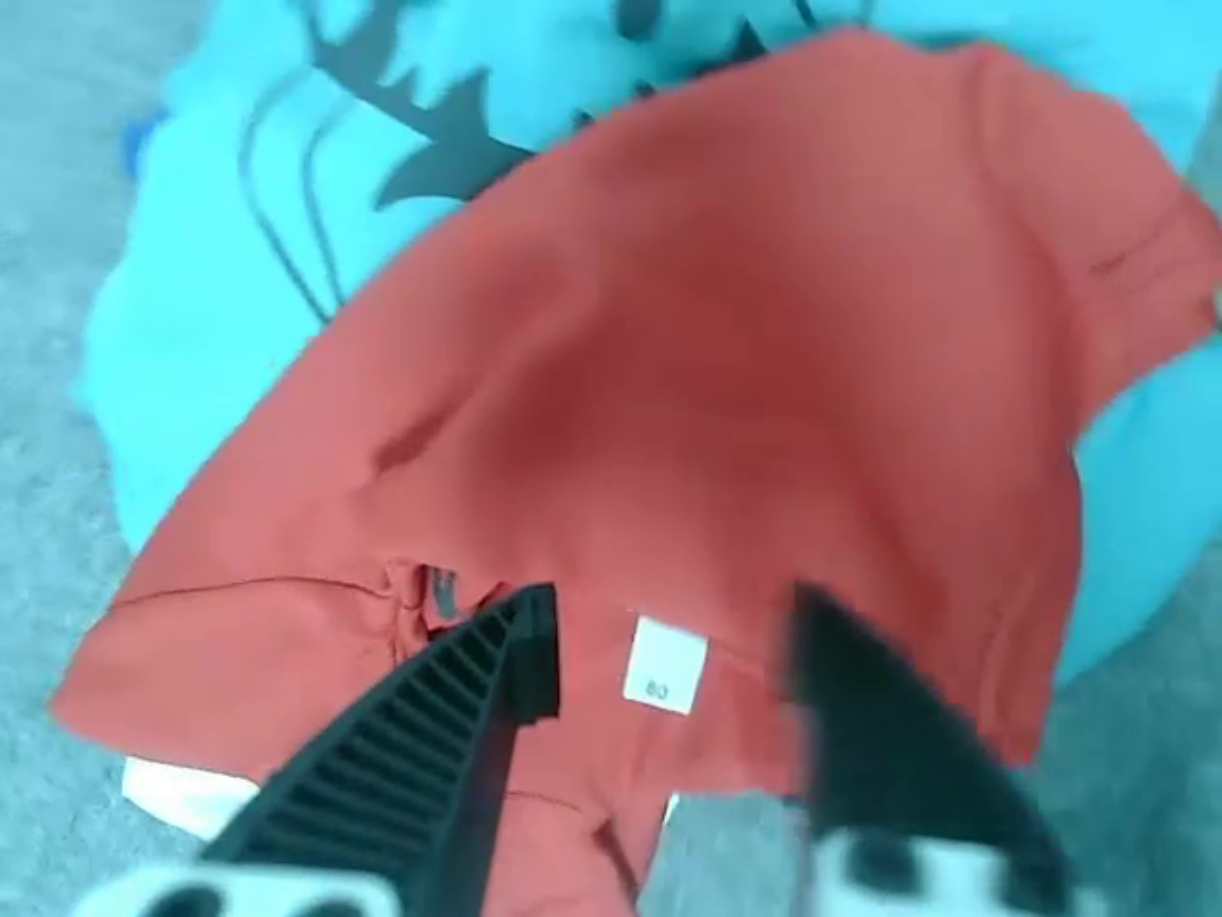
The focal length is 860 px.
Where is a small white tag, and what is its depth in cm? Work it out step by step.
Pixel: (663, 673)
Edges: (655, 705), (675, 627)
Span in pixels = sqrt((675 - 655)^2 + (705 - 627)^2) = 81 px
Physical span: about 1.5 cm
Distance = focal length * physical span / span in pixels = 860 * 1.5 / 81 = 15.9 cm
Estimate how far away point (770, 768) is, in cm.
19.2
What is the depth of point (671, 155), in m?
0.177
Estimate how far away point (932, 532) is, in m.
0.179
